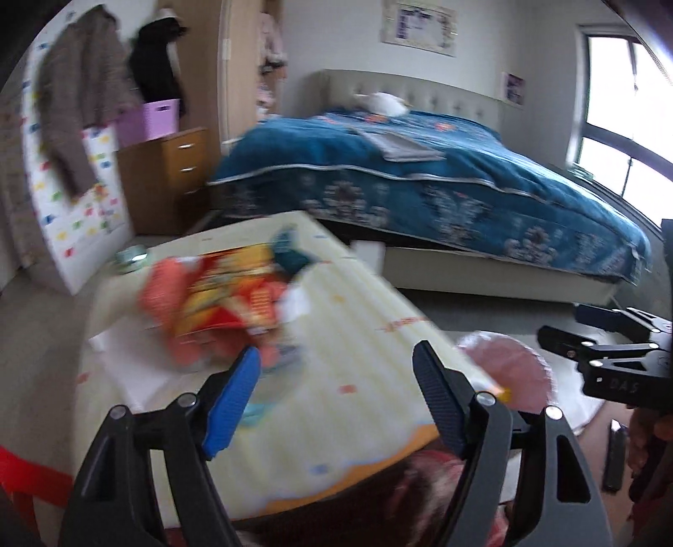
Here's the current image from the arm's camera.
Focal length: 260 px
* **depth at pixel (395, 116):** 68.3 in
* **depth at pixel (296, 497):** 5.7 in
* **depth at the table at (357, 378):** 9.2 in
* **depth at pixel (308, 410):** 8.1 in
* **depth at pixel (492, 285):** 30.3 in
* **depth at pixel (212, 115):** 46.4 in
